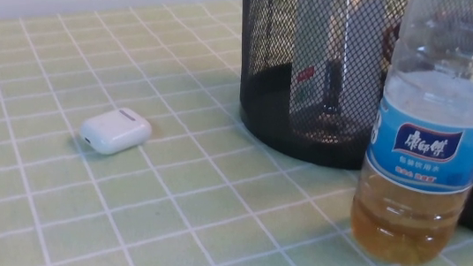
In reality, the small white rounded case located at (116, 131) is 2 inches wide.
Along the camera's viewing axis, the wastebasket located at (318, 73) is 16 inches out.
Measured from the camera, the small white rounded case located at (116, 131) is 17 inches away.
